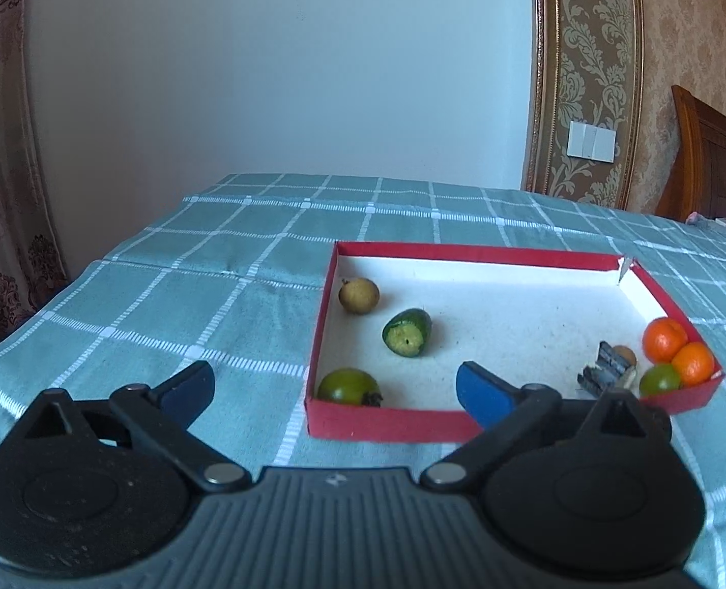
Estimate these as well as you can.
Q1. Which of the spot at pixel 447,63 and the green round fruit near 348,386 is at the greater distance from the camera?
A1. The spot at pixel 447,63 is more distant.

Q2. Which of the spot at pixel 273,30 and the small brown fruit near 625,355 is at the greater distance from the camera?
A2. The spot at pixel 273,30 is more distant.

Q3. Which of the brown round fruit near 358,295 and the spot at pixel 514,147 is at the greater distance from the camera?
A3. The spot at pixel 514,147 is more distant.

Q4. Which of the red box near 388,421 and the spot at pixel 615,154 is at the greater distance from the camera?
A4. The spot at pixel 615,154 is more distant.

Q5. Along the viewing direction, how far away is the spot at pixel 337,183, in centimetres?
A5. Its depth is about 62.3 centimetres.

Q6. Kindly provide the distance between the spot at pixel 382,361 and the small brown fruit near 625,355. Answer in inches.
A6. About 7.1 inches, straight-line.

